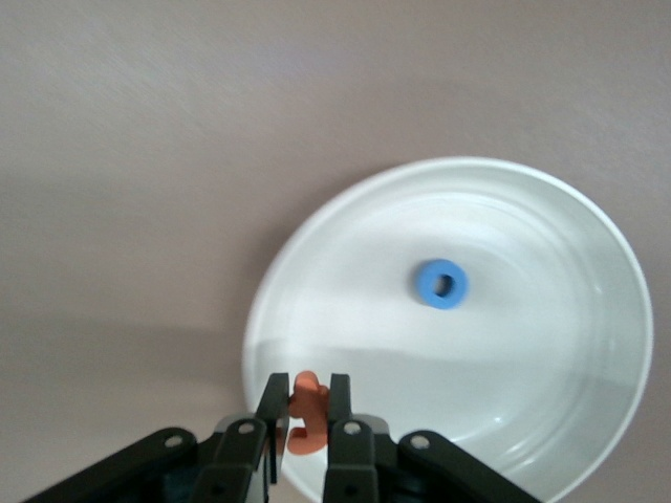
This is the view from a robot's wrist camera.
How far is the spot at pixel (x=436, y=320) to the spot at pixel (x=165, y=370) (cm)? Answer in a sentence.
The vector from the spot at pixel (x=436, y=320) to the spot at pixel (x=165, y=370) has a length of 14.7 centimeters.
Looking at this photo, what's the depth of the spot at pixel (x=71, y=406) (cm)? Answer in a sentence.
Seen from the camera, the spot at pixel (x=71, y=406) lies at a depth of 21.8 centimeters.
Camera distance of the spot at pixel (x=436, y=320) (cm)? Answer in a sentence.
The camera sees the spot at pixel (x=436, y=320) at a depth of 21.3 centimeters.
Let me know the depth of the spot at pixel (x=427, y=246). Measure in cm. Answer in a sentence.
The estimated depth of the spot at pixel (x=427, y=246) from the camera is 20.4 centimeters.
